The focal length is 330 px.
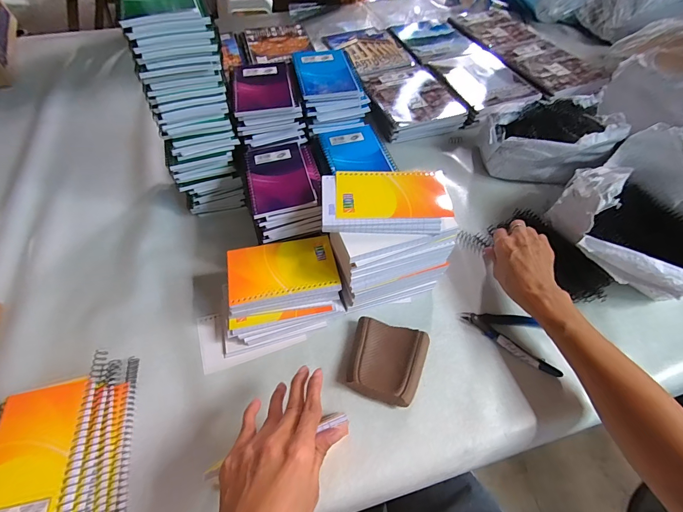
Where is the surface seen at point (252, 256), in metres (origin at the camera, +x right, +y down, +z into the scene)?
(-0.112, 0.001, 0.418)

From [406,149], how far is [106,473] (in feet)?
2.16

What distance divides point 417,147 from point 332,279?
16.04 inches

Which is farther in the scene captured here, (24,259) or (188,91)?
(24,259)

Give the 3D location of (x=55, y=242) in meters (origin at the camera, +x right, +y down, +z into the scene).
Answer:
(-0.447, -0.021, 0.518)

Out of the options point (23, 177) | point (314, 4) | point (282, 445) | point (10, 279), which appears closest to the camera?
point (282, 445)

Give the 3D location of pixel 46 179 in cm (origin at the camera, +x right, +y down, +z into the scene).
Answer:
(-52.3, -13.5, 58.8)

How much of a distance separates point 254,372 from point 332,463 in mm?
135

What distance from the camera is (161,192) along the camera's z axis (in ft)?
1.92

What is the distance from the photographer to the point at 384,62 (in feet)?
2.49

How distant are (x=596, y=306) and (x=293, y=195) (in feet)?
1.45

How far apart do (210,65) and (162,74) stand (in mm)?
56

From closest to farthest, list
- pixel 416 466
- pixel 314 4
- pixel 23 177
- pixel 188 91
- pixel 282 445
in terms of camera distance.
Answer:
1. pixel 282 445
2. pixel 416 466
3. pixel 188 91
4. pixel 23 177
5. pixel 314 4

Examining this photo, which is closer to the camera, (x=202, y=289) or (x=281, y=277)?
(x=281, y=277)

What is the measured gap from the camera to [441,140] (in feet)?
2.25

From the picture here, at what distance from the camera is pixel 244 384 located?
396 millimetres

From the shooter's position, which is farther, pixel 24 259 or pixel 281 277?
pixel 24 259

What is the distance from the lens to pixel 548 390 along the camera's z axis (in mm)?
390

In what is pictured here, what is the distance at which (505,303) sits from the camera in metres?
0.46

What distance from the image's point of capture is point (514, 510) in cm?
101.2

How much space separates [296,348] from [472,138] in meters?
0.54

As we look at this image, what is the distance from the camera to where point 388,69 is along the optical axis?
742 millimetres

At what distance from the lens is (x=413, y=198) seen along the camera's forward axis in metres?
0.38
